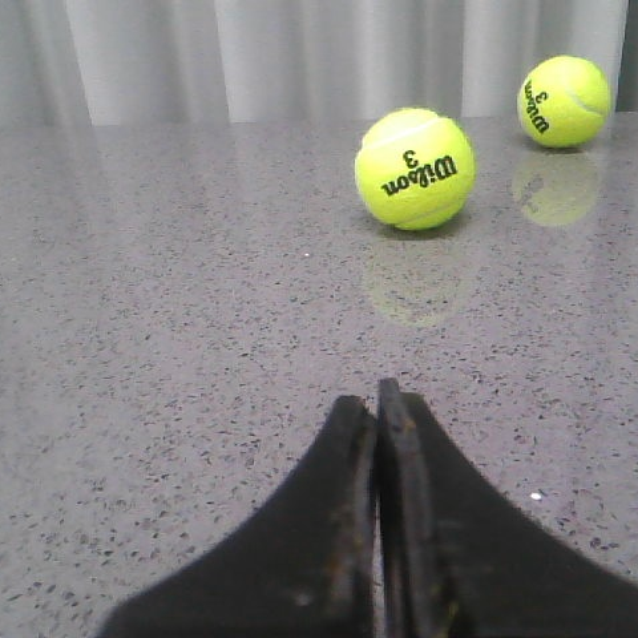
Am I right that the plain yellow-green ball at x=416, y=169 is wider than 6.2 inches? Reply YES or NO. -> NO
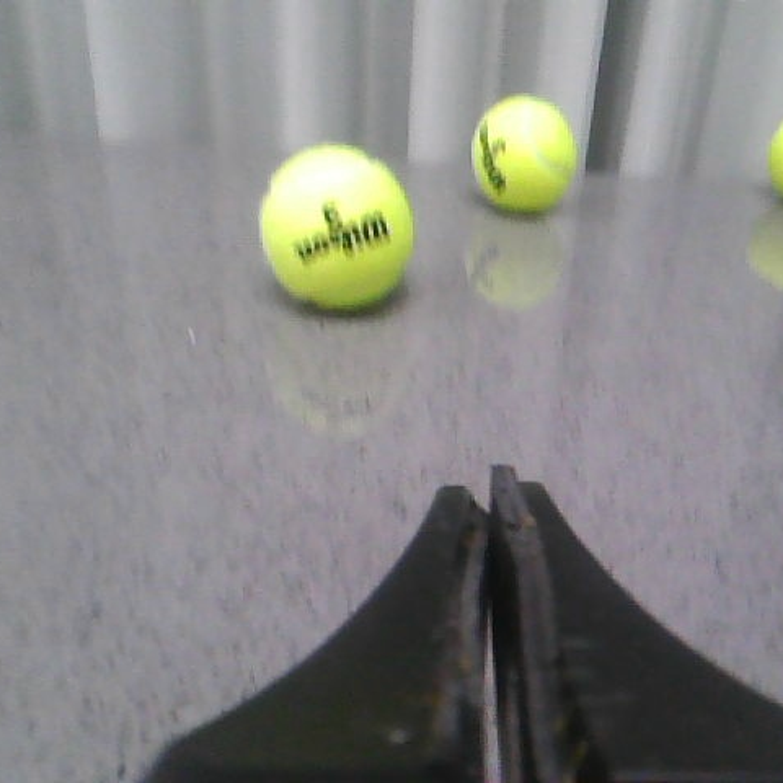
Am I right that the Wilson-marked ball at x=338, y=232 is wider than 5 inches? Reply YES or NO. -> NO
